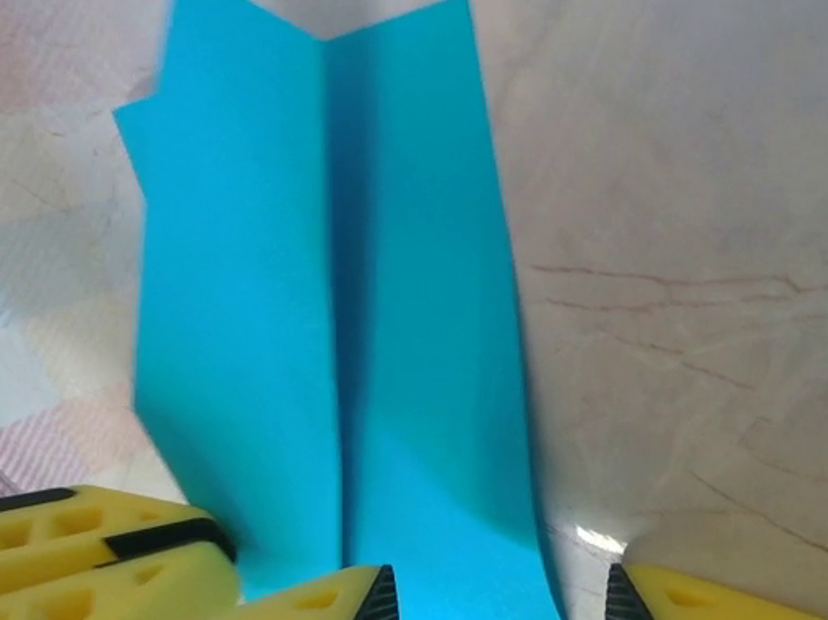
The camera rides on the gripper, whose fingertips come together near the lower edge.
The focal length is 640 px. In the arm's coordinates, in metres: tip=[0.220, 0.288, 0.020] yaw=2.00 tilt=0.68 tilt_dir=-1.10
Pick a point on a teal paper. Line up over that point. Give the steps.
Teal paper: at (439, 487)
Spot straight below the gripper: (541, 555)
Error right in the picture ≈ -0.020 m
Error up in the picture ≈ 0.005 m
Picture right, in the arm's axes = (cos(yaw), sin(yaw)) = (cos(2.00), sin(2.00)) = (-0.416, 0.909)
Picture up, in the arm's axes = (-sin(yaw), cos(yaw)) = (-0.909, -0.416)
Move = error right × picture right + error up × picture up = -0.020 × (-0.416, 0.909) + 0.005 × (-0.909, -0.416) = (0.004, -0.020) m
Target = tip + move = (0.220, 0.288) + (0.004, -0.020) = (0.224, 0.268) m
Distance to move = √(0.004² + (-0.020)²) = 0.02040 m
Lined up before moving (within 0.02 m)? 0.02040 ≥ 0.02, so no
